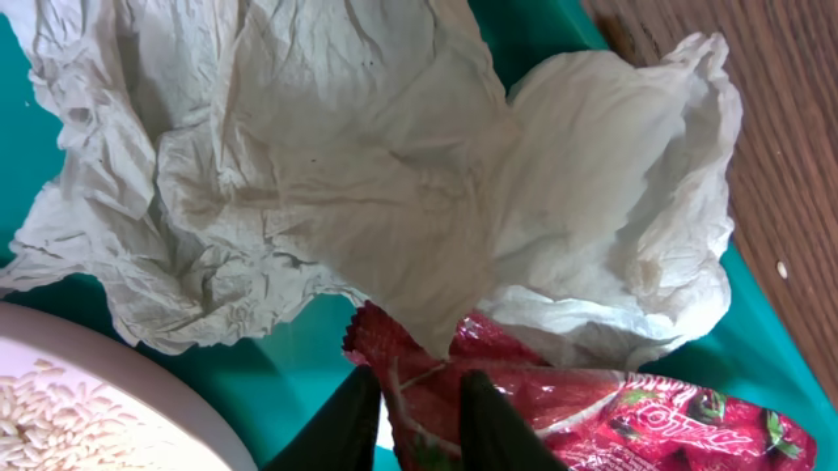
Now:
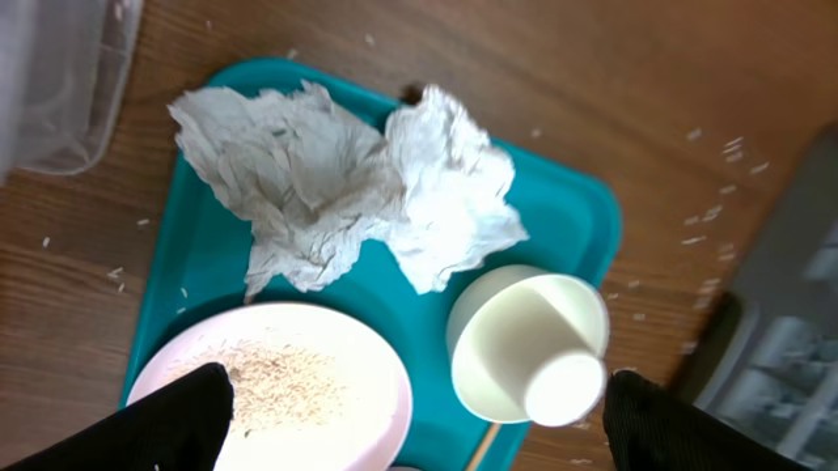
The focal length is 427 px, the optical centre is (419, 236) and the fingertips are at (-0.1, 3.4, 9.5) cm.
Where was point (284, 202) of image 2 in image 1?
[177, 124]
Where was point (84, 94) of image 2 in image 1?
out of view
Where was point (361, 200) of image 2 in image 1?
[333, 239]
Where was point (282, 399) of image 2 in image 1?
out of view
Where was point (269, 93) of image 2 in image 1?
out of view
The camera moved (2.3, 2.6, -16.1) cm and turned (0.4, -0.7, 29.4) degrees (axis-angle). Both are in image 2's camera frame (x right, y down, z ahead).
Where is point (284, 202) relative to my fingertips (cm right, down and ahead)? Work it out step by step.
Match in image 1: (177, 124)
Lens distortion: small
Without the rotation = (177, 124) rotated by (-0.4, 0.7, -29.4) degrees = (161, 259)
Parallax in x = 161 - 284 = -123 px
Pixels from centre = 161 - 419 = -258 px
Depth = (focal length * move right - pixels from centre * move ahead) / parallax = (427 * 2.3 - (-258) * (-16.1)) / (-123) = (982.1 - 4153.8) / (-123) = -3171.7 / (-123) = 25.8 cm
Right of the camera = (x - centre x) * depth / focal length = (284 - 419) * 25.8 / 427 = -8.2 cm
Down from the camera = (y - centre y) * depth / focal length = (202 - 236) * 25.8 / 427 = -2.1 cm
From the fingertips = (right, down, depth) - fingertips = (-8.2, -2.1, 25.8) - (-0.1, 3.4, 9.5) = (-8.1, -5.5, 16.3) cm
Is that point where the fingertips would close? no
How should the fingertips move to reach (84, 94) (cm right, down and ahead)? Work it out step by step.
Match in image 1: out of view, so can't triangulate
Depth by eye ~ 21.6 cm
Right of the camera ~ -17.2 cm
Down from the camera ~ -7.3 cm
From the fingertips = (right, down, depth) - fingertips = (-17.2, -7.3, 21.6) - (-0.1, 3.4, 9.5) = (-17.1, -10.7, 12.1) cm
Is that point where the fingertips would close? no
